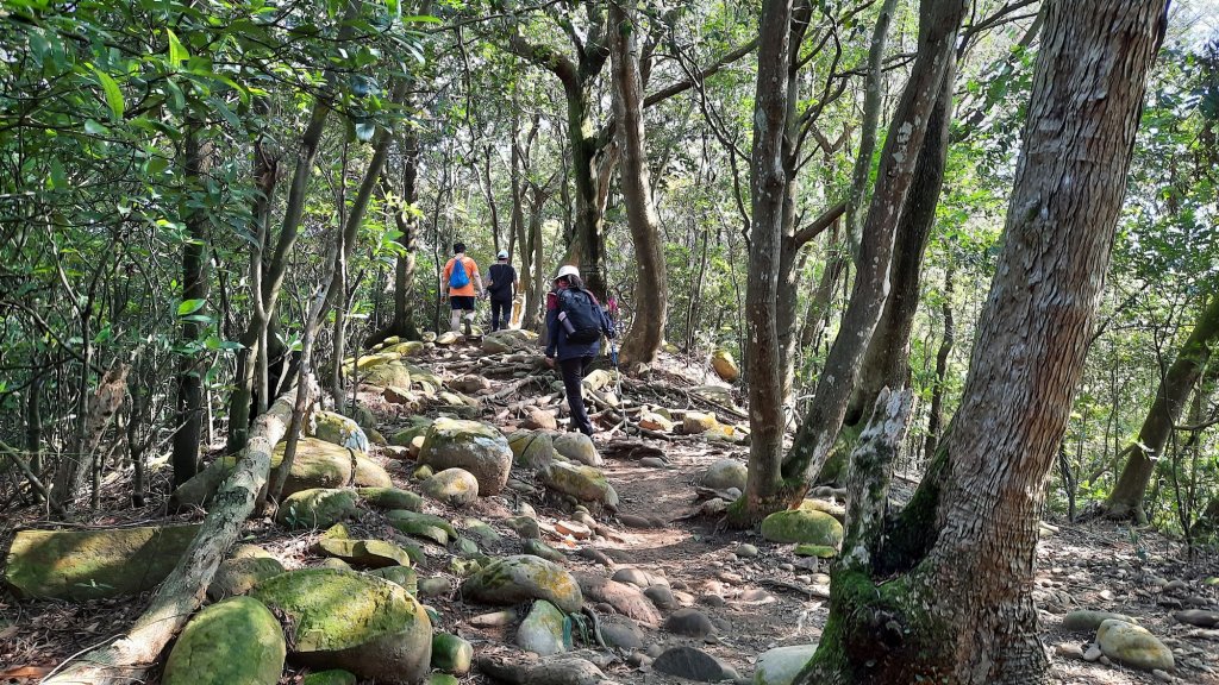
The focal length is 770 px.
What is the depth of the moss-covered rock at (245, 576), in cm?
373.6
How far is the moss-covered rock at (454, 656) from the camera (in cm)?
369.3
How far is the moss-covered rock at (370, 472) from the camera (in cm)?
596.9
